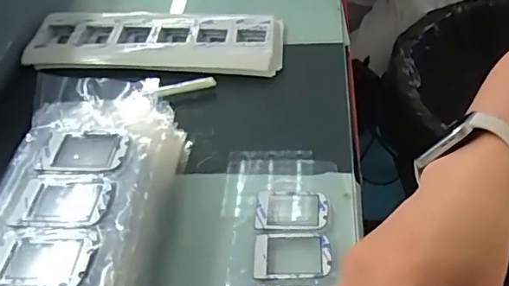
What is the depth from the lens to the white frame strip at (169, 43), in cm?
50.4
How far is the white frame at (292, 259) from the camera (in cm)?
33.7
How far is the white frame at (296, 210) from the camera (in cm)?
36.4
